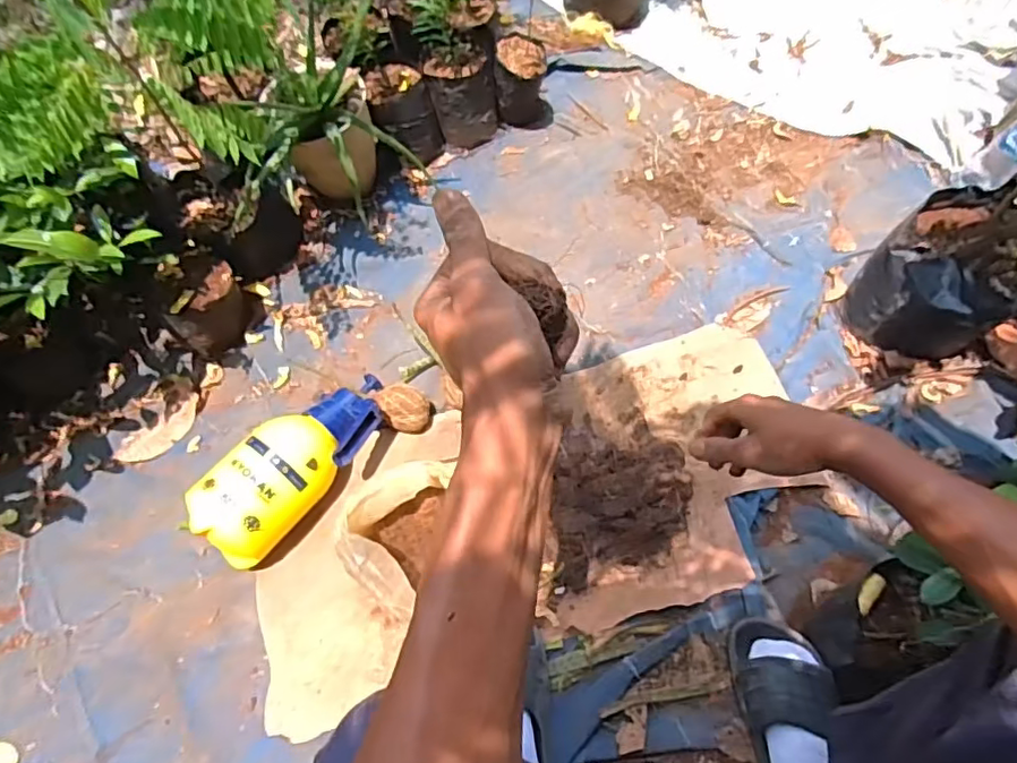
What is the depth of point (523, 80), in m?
1.127
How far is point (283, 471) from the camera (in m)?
0.836
